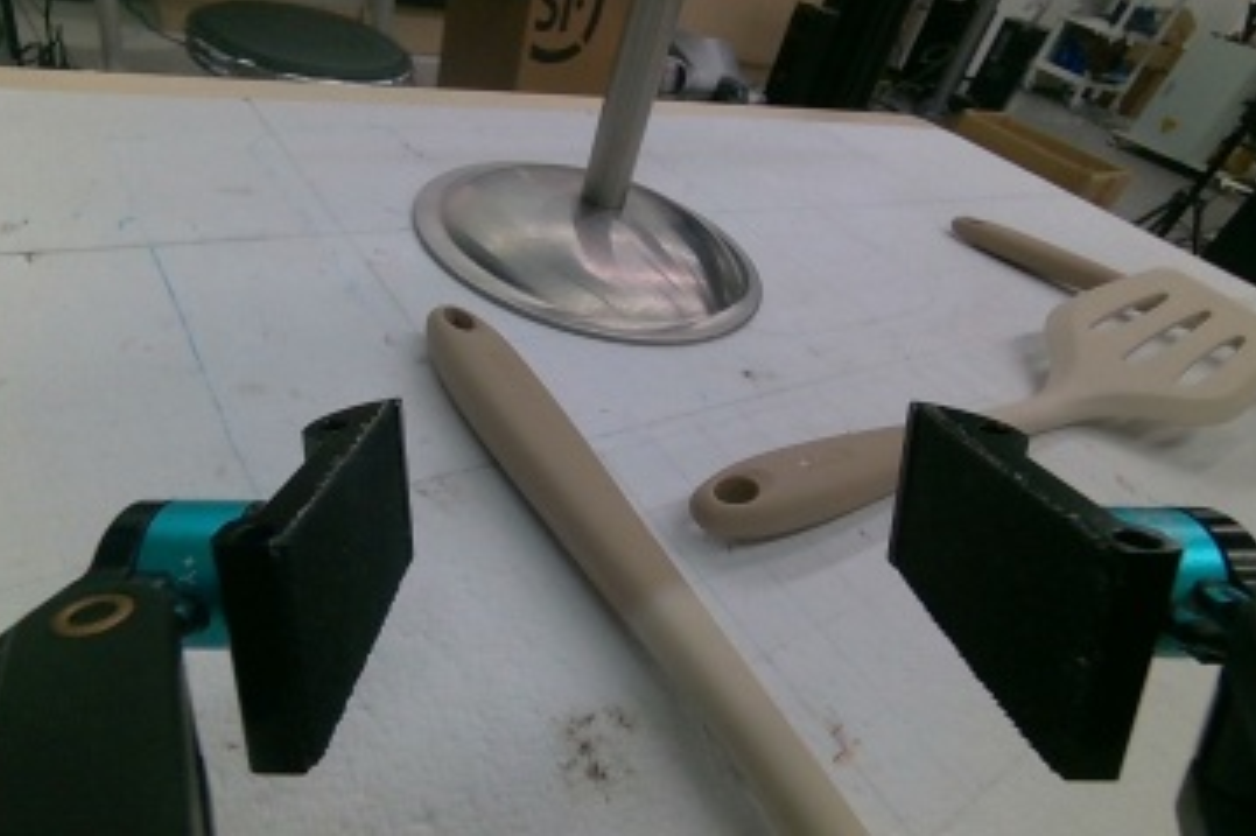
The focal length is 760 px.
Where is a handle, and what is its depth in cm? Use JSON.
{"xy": [516, 418], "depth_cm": 19.8}
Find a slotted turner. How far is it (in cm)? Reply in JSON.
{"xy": [1166, 355], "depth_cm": 31.0}
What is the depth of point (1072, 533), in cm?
7.2
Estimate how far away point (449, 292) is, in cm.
26.6
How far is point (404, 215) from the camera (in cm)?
30.3
